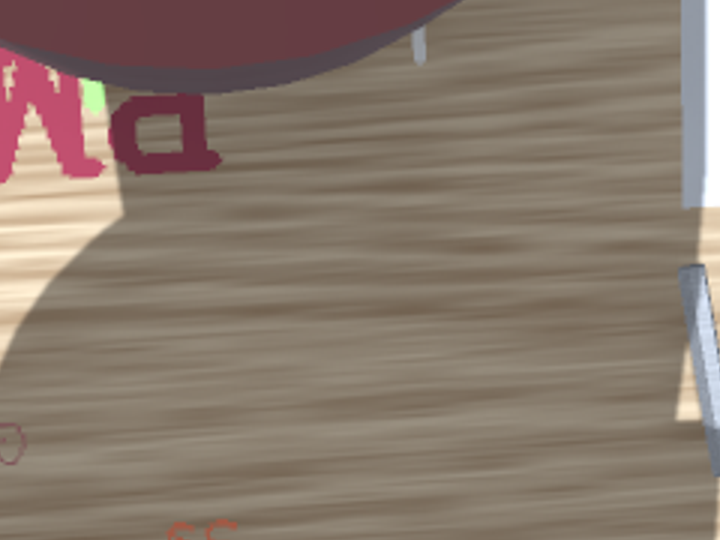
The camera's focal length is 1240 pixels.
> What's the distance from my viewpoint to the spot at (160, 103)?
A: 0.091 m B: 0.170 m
B
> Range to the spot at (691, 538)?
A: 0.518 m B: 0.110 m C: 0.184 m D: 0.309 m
C
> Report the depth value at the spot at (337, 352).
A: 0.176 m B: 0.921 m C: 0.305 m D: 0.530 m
A
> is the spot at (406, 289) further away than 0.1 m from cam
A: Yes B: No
A
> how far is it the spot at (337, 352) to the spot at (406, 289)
0.013 m
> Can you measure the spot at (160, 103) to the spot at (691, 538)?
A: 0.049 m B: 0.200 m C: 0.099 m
C
